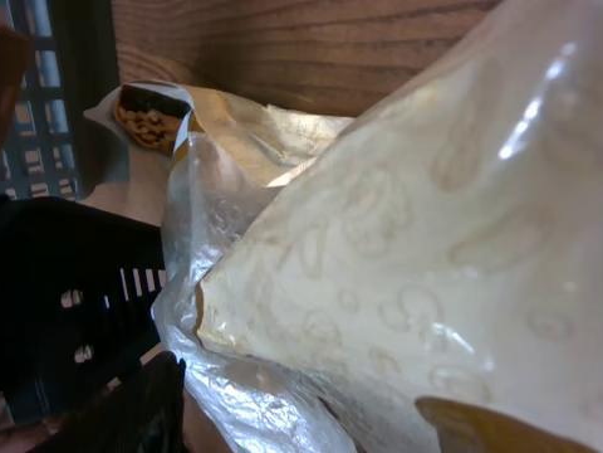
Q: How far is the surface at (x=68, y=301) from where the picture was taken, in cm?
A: 13.9 centimetres
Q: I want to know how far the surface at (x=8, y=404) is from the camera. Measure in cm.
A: 13.0 centimetres
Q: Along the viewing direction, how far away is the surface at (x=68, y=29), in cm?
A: 31.9 centimetres
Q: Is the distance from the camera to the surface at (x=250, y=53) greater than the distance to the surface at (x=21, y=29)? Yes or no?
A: No
